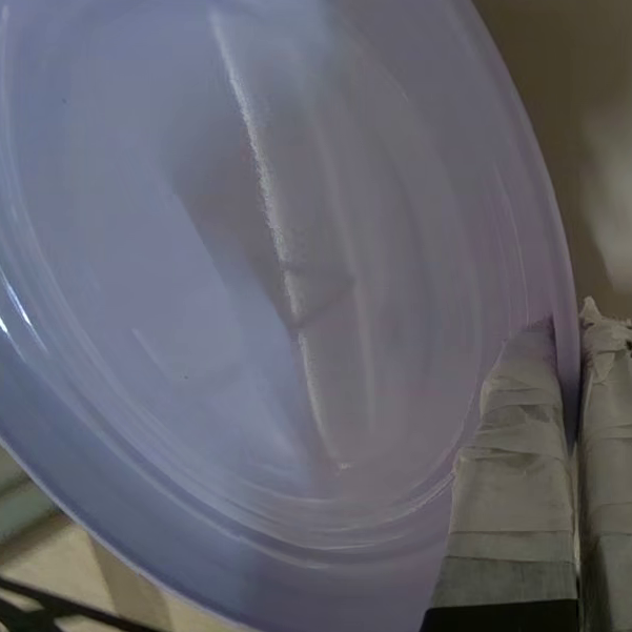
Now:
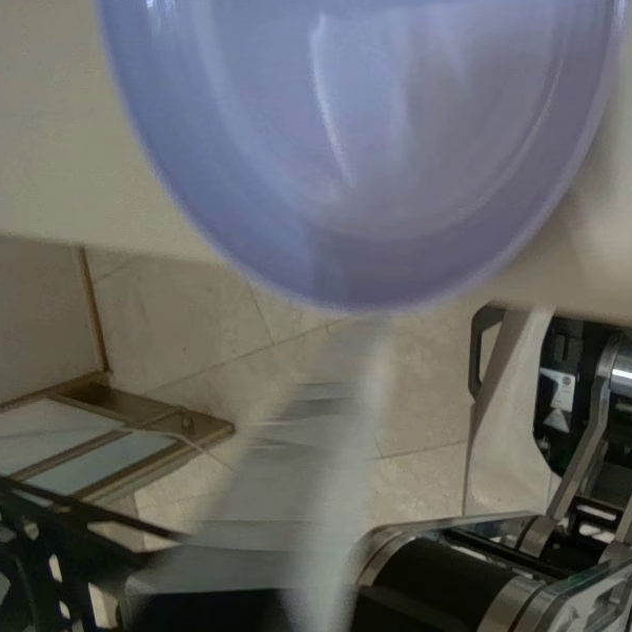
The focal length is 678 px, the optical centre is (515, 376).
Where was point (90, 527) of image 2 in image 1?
[57, 623]
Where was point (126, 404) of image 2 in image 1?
hidden
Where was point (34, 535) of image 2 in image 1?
out of view
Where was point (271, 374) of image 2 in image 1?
hidden
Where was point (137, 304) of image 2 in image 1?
hidden
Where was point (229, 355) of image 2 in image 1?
hidden
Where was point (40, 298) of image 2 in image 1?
hidden
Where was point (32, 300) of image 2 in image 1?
hidden
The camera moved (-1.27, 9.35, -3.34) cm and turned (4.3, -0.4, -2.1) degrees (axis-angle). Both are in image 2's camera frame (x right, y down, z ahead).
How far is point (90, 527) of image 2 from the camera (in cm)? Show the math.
Same point in image 1: (57, 623)
Lens distortion: too large to triangulate
Estimated depth ≈ 51.9 cm
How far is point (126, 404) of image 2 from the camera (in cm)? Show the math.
Same point in image 1: hidden, so can't triangulate
Estimated depth ≈ 171.7 cm
